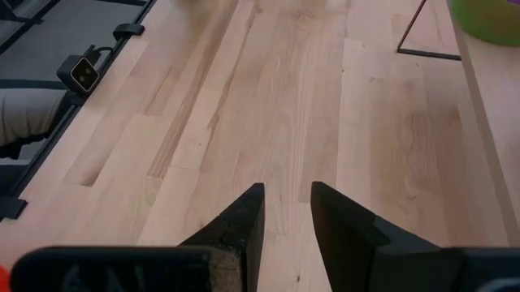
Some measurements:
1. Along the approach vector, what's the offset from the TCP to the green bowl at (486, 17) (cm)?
Approx. 21.6 cm.
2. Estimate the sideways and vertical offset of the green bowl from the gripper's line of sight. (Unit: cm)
Right: 23.1 cm / up: 8.9 cm.
